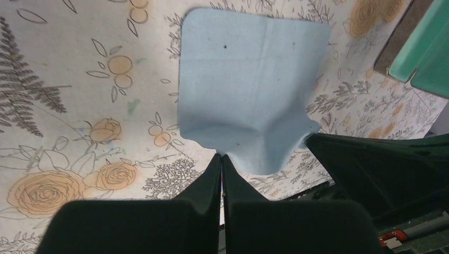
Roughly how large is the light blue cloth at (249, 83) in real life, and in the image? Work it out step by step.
Actual size ~ 11.7 cm
Edges: (240, 170), (257, 15)
Apparent size = sqrt((257 - 240)**2 + (170 - 15)**2) = 156 px
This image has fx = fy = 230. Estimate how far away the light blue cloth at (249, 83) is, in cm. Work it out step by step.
Distance from the camera = focal length * actual size / apparent size = 230 * 11.7 / 156 = 17.2 cm
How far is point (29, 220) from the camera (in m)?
0.151
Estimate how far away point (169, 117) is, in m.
0.162
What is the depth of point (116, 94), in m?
0.137
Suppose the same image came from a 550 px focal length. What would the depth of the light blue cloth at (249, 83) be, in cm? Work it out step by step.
Distance from the camera = focal length * actual size / apparent size = 550 * 11.7 / 156 = 41.2 cm
